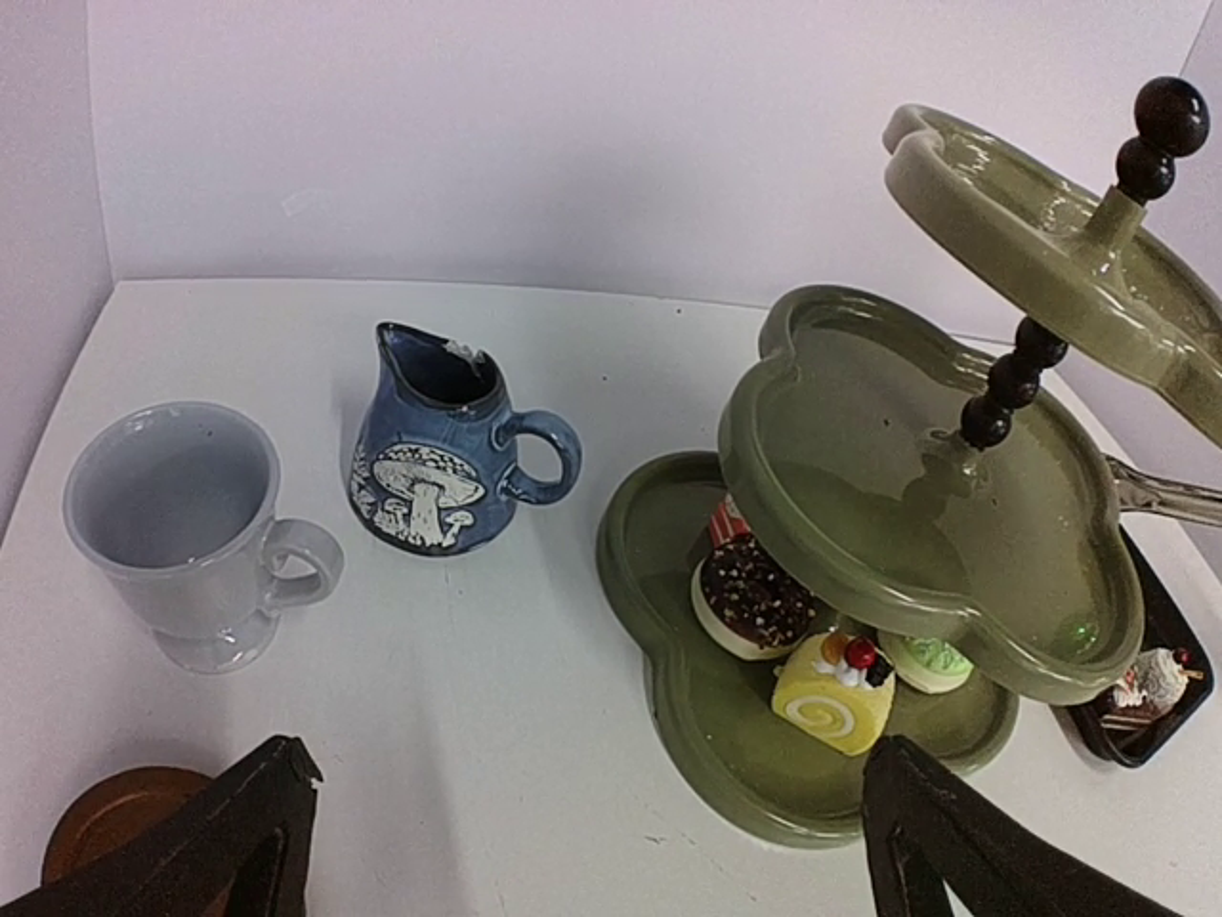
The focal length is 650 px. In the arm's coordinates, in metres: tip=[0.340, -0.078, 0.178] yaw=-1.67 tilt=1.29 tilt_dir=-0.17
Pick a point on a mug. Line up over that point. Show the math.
Mug: at (172, 491)
Where the gripper would land: (477, 911)
Gap right in the image ≈ -0.155 m
Gap up in the image ≈ 0.129 m
Image right, in the arm's axes = (cos(yaw), sin(yaw)) = (cos(-1.67), sin(-1.67)) = (-0.099, -0.995)
Image up, in the arm's axes = (-sin(yaw), cos(yaw)) = (0.995, -0.099)
Move = gap right * image right + gap up * image up = -0.155 * (-0.099, -0.995) + 0.129 * (0.995, -0.099) = (0.144, 0.141) m
Target = tip + move = (0.340, -0.078) + (0.144, 0.141) = (0.484, 0.063) m
Length of the move = sqrt(0.144^2 + 0.141^2) = 0.202 m
Already lined up (within 0.02 m)? 0.202 >= 0.02, so no
